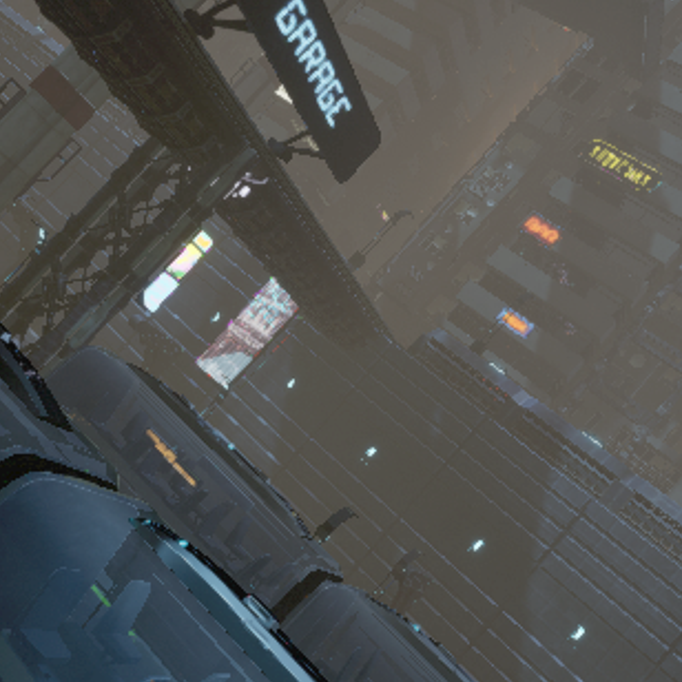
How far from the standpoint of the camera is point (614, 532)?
2700 cm

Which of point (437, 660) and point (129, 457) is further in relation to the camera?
point (129, 457)

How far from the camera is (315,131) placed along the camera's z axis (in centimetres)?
2174

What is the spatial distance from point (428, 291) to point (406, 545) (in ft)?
74.4

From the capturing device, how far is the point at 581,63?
168ft

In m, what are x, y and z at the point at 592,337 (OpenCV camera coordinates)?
(15.05, -0.14, 41.13)

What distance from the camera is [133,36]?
19.5m

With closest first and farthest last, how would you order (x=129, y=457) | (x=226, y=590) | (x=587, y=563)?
(x=226, y=590), (x=129, y=457), (x=587, y=563)

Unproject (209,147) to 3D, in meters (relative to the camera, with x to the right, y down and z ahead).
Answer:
(-3.67, -5.46, 22.54)

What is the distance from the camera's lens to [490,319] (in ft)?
143

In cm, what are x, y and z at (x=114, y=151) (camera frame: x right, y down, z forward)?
(-1298, -1071, 4618)

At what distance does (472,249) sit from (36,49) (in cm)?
3188

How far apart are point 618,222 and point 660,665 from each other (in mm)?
27733

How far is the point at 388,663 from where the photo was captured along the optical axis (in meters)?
28.2

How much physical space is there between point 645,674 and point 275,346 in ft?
74.9

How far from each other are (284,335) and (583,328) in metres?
17.9

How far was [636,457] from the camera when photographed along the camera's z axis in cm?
3983

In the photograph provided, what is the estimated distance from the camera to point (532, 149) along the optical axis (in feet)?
163

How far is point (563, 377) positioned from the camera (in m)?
41.0

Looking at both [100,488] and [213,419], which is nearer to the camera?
[100,488]

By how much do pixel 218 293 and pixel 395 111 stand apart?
27.2 m

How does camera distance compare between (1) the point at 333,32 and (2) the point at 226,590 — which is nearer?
(2) the point at 226,590

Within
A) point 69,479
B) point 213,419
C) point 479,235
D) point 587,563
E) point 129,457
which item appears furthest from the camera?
point 479,235
